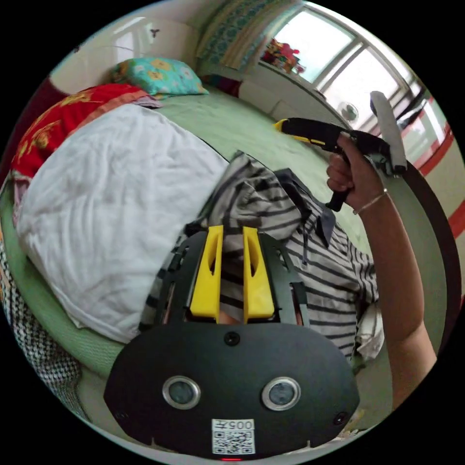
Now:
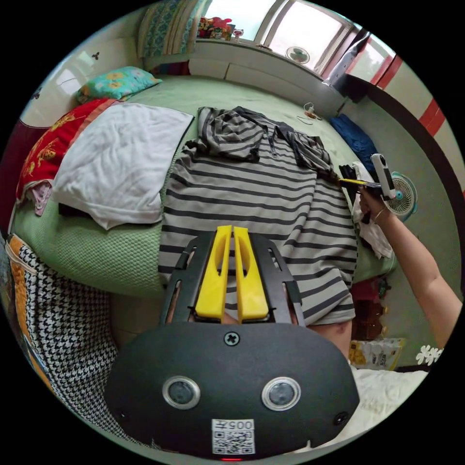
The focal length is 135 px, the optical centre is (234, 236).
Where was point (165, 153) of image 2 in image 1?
[171, 238]
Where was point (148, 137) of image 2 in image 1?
[152, 196]
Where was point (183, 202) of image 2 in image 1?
hidden
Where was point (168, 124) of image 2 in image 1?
[191, 173]
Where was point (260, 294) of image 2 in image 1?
moved
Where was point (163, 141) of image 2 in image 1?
[174, 208]
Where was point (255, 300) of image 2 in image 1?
moved
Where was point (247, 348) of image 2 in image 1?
on the gripper
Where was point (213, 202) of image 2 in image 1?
hidden
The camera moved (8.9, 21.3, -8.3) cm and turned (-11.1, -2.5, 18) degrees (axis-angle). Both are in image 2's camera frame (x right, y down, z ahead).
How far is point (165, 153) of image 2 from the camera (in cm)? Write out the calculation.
Match in image 1: (171, 238)
Lens distortion: too large to triangulate
Estimated depth ≈ 29.6 cm
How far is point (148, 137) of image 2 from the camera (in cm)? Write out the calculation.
Match in image 1: (152, 196)
Lens distortion: too large to triangulate
Estimated depth ≈ 27.2 cm
